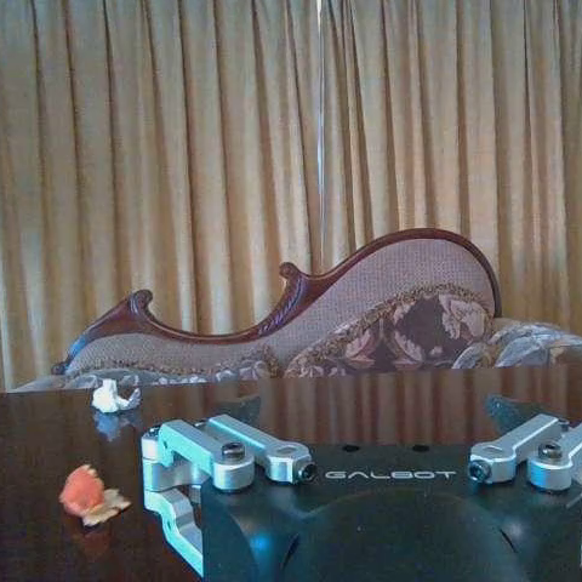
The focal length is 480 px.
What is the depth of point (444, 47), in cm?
234.6
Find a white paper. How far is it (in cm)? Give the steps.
Pixel: (107, 400)
Edge pixels: (92, 396), (140, 396)
Size in the image = 140 − 92 = 48 px
Real size ≈ 5.3 cm
Distance from the camera = focal length × real size ÷ size in the image = 480 × 5.3 ÷ 48 = 53.0 cm
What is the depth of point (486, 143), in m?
2.36
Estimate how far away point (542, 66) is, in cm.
238.0
